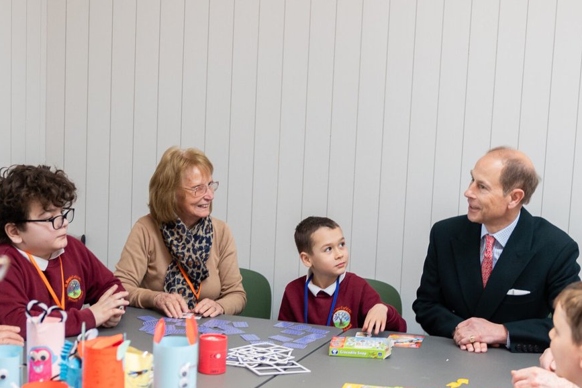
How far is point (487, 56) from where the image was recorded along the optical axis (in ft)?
14.0

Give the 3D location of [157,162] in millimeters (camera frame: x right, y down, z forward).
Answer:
(-701, -162, 4843)

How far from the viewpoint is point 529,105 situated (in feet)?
13.9

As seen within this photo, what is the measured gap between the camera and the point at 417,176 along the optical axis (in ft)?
14.5

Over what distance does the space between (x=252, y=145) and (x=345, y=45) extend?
70cm

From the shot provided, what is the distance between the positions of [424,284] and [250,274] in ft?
3.12

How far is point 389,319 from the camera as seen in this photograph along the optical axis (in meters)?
3.66

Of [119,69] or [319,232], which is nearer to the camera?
[319,232]

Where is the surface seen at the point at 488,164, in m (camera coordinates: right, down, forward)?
(0.81, -0.12, 3.63)

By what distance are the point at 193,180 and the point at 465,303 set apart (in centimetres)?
129

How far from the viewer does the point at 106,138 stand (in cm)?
493

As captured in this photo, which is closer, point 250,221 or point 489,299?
point 489,299

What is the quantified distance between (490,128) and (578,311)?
2301mm

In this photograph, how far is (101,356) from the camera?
204cm

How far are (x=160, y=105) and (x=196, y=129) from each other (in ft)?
0.79

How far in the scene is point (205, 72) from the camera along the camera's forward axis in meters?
4.74

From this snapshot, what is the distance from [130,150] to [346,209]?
1220 mm

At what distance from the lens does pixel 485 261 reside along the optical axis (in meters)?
3.74

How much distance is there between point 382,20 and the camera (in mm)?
4424

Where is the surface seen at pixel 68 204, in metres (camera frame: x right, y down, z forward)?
(-0.80, 0.04, 3.35)
